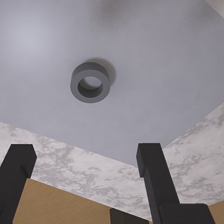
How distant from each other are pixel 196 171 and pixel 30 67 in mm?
403

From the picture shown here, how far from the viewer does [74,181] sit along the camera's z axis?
1.366 ft

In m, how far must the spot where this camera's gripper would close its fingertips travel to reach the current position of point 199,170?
0.383

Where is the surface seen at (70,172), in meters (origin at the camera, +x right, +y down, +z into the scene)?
(-0.090, 0.131, 0.392)

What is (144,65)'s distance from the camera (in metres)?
0.238

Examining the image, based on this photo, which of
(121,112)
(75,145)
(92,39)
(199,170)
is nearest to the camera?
(92,39)

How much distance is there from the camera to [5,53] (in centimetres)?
20.9

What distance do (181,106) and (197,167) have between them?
0.199m

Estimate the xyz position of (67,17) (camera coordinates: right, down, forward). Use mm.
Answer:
(-47, -99, 192)

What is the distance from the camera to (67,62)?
225 millimetres

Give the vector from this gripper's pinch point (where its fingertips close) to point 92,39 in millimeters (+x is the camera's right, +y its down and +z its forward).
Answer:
(-5, -108, 86)

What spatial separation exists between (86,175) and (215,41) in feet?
1.105

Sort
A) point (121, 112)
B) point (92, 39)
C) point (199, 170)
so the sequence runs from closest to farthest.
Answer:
point (92, 39), point (121, 112), point (199, 170)

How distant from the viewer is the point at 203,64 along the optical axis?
0.245 m

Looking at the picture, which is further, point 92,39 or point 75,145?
point 75,145

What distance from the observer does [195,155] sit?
1.264 ft

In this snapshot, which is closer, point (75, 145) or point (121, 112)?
point (121, 112)

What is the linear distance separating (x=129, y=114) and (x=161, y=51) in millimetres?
106

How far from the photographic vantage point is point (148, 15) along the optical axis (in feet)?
0.653

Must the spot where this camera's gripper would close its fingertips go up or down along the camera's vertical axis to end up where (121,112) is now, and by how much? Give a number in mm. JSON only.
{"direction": "up", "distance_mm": 25}

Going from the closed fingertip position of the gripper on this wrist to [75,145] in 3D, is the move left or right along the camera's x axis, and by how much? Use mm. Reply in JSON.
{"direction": "left", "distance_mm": 48}

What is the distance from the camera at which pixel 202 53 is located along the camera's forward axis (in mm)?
235

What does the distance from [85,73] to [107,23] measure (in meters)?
0.059

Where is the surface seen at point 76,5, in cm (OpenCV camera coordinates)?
(-3.6, -10.8, 18.5)

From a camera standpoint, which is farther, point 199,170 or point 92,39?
point 199,170

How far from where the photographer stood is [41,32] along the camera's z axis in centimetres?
19.8

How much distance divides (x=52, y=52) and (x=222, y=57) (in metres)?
0.212
